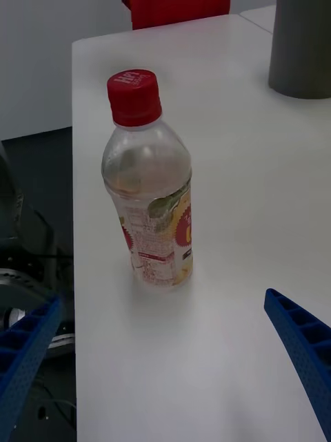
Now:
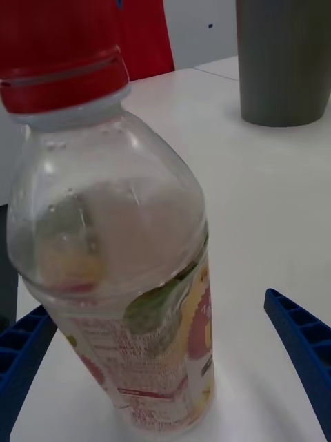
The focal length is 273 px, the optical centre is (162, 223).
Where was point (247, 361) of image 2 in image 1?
[215, 263]
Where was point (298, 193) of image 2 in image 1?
[289, 162]
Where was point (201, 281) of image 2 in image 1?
[185, 202]
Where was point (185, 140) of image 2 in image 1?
[212, 101]
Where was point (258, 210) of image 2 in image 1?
[253, 171]
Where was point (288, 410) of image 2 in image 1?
[230, 289]
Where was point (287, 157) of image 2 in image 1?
[293, 129]
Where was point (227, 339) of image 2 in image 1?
[206, 250]
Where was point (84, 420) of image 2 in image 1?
[115, 277]
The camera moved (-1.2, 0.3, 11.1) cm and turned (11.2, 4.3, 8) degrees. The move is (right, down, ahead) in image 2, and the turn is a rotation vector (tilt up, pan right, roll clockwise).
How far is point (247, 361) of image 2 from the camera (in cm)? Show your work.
Same point in image 1: (215, 263)
Lens distortion: small
Without the rotation = (215, 263) rotated by (-11.2, -4.3, -8) degrees = (205, 312)
Disparity in y = 312 - 361 = -49 px
Pixels from centre = 312 - 223 = 89 px
Depth = (focal length * move down - pixels from centre * move ahead) / disparity = (273 * 0.3 - 89 * 11.1) / (-49) = (81.9 - 987.9) / (-49) = -906 / (-49) = 18.5 cm
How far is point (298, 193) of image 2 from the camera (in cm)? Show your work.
Same point in image 1: (289, 162)
Lens distortion: small
Without the rotation = (289, 162) rotated by (-11.2, -4.3, -8) degrees = (256, 203)
Disparity in x = 256 - 298 = -42 px
Pixels from centre = 256 - 162 = 94 px
Depth = (focal length * move right - pixels from centre * move ahead) / disparity = (273 * (-1.2) - 94 * 11.1) / (-42) = (-327.6 - 1043.4) / (-42) = -1371 / (-42) = 32.6 cm
